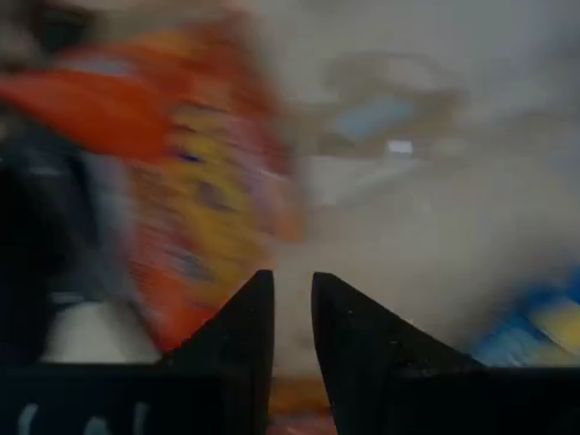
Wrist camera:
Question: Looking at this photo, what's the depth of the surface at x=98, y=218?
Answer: ~221 mm

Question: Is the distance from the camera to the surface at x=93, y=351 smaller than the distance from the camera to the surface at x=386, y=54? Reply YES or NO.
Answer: NO

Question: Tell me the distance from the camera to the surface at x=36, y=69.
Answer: ~230 mm

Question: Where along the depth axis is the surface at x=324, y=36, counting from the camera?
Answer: ~207 mm

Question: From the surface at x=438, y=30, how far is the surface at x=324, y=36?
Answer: ~56 mm

